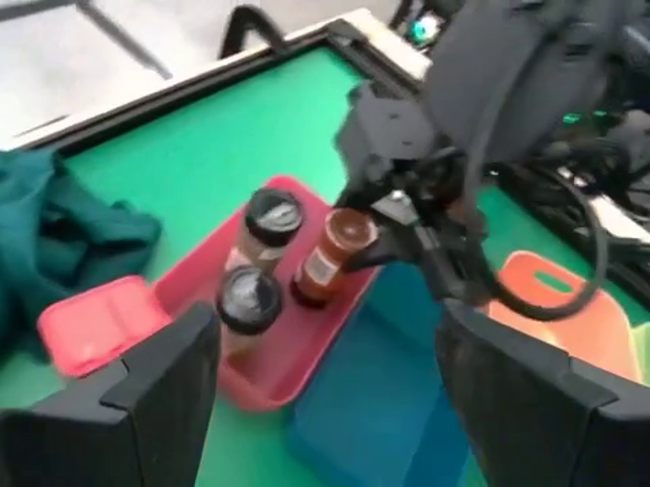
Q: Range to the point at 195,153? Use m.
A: 0.471 meters
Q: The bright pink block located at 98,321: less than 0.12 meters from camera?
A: No
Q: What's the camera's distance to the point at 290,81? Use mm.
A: 612 millimeters
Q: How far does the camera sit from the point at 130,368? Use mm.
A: 67 millimeters
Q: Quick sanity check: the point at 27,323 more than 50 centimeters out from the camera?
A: No
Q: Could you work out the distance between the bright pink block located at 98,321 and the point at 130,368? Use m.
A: 0.219 meters
